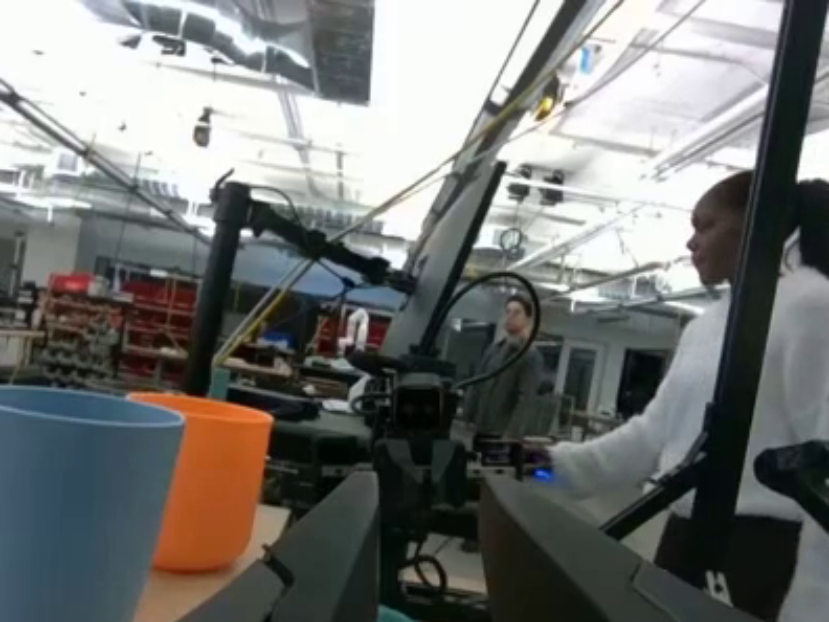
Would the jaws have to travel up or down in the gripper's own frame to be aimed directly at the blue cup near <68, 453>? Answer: Move the gripper down.
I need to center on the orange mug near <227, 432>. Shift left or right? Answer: For the orange mug near <227, 432>, it's left.
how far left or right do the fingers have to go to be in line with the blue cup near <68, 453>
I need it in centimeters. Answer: Maybe 10.8 cm left.
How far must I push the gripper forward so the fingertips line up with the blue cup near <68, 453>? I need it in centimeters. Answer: Still 10.1 cm.
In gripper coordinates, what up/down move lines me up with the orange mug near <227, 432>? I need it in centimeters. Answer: Move 9.8 cm down.
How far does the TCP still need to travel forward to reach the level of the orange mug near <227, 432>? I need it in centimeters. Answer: The orange mug near <227, 432>: 24.6 cm.
